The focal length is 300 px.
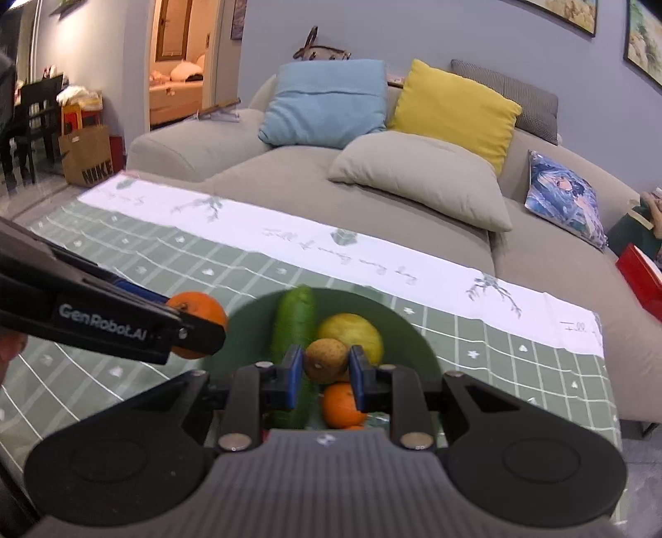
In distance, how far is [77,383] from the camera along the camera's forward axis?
0.792 feet

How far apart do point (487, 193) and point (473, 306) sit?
1.151 ft

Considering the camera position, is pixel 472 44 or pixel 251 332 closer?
pixel 251 332

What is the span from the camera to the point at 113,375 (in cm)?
26.4

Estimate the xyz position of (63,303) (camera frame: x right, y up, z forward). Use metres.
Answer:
(-0.073, -0.006, 0.062)

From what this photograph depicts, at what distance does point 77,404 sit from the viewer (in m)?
0.223

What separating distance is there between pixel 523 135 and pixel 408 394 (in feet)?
4.123

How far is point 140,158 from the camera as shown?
29.15 inches

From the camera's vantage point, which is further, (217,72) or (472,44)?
(217,72)

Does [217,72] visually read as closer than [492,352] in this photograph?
No

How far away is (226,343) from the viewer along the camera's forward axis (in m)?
0.250

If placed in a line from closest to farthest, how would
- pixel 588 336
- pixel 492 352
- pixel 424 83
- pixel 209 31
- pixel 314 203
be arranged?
pixel 492 352 < pixel 588 336 < pixel 314 203 < pixel 424 83 < pixel 209 31

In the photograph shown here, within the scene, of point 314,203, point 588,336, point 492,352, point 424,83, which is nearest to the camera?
point 492,352

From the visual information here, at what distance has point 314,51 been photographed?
1.103m

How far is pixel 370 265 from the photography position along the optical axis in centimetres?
49.2

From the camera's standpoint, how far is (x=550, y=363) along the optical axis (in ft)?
1.171

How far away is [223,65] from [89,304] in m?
3.084

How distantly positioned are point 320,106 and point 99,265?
0.872 metres

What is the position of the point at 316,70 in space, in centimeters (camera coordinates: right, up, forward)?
(-4.0, 79.7, 98.6)

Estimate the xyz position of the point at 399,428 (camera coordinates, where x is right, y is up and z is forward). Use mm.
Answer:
(16, -33, 62)

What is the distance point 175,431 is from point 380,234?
0.554m

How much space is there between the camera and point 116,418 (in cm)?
5.5

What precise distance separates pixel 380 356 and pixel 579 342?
0.410 metres
